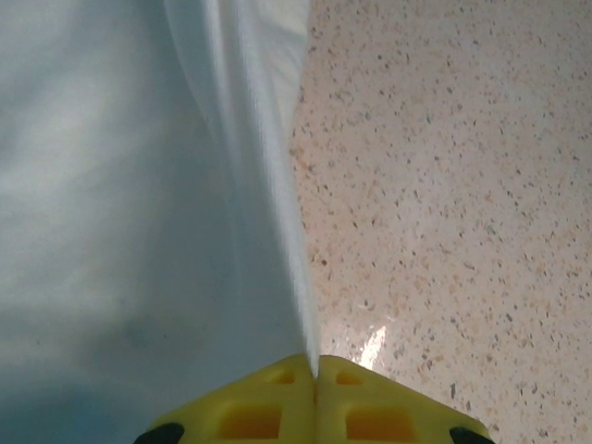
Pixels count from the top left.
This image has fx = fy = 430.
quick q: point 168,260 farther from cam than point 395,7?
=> No.
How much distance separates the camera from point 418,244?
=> 176 millimetres.
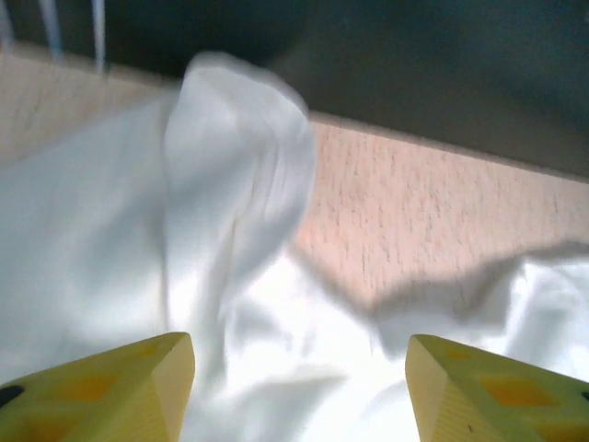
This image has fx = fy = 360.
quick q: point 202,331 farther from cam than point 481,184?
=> No.
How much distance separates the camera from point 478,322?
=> 246 millimetres.
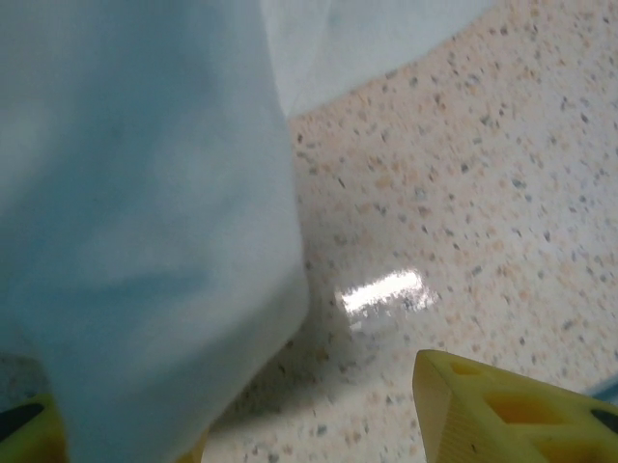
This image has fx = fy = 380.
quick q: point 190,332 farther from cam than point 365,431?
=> No.
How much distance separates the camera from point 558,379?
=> 144 millimetres.
